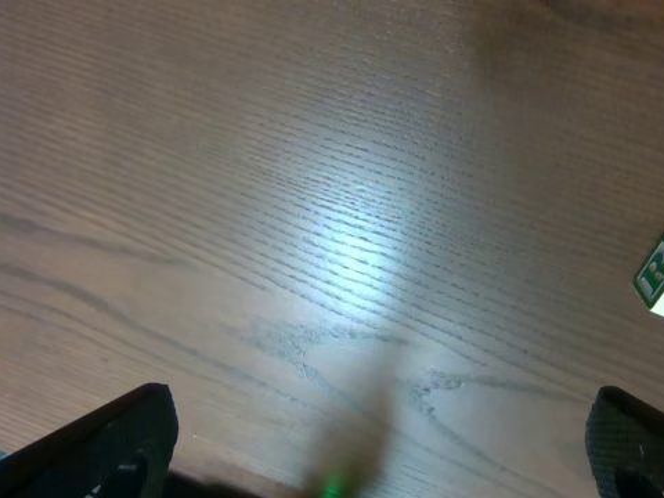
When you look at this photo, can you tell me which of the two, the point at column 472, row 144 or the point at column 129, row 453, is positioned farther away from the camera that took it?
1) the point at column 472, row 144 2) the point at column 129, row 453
1
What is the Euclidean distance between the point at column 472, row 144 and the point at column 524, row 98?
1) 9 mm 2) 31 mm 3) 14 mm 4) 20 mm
2
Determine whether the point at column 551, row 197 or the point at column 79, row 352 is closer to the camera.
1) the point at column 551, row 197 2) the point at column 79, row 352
1
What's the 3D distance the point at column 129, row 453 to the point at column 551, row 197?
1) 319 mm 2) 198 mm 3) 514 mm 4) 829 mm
2
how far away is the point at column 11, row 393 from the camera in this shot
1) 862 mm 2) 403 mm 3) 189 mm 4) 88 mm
2
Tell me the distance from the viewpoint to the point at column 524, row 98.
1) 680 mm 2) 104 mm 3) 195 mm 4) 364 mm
3
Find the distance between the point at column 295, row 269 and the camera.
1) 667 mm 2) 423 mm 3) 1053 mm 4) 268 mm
4
